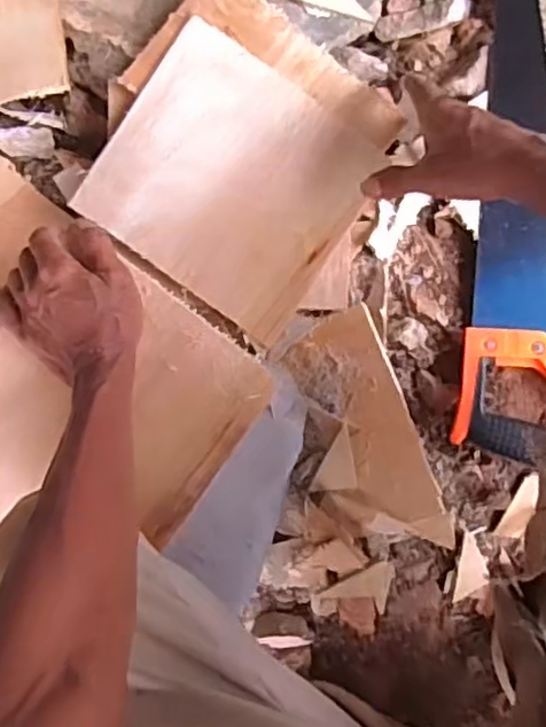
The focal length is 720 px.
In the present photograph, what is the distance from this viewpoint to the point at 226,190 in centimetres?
59.8

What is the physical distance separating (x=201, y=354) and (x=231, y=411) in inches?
1.92

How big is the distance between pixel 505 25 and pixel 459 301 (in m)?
0.242

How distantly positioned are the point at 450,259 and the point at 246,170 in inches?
7.67

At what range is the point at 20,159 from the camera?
665 millimetres

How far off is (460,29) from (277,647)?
591mm

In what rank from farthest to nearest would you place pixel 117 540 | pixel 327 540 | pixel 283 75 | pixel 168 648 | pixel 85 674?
1. pixel 327 540
2. pixel 283 75
3. pixel 168 648
4. pixel 117 540
5. pixel 85 674

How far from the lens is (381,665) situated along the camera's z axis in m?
0.702

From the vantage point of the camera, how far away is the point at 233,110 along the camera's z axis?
58.6 cm

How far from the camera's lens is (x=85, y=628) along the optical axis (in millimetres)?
371

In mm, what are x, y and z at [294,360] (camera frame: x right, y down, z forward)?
(19, -4, 641)

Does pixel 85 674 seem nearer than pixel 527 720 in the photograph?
Yes

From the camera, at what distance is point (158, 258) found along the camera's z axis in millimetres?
602

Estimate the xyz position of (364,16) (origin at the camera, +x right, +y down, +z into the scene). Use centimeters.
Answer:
(8.1, -30.7, 61.8)

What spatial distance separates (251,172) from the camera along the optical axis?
59.4 centimetres

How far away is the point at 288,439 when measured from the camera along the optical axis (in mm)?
559

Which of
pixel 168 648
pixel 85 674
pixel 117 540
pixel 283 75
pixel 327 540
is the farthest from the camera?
pixel 327 540

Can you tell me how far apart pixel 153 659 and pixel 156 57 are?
46.0 cm

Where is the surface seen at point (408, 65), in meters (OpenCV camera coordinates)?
(0.123, -0.270, 0.638)

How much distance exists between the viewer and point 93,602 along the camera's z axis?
0.384 metres

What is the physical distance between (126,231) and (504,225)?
32.1 centimetres

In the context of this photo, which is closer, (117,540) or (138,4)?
(117,540)

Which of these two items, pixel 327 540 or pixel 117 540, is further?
pixel 327 540
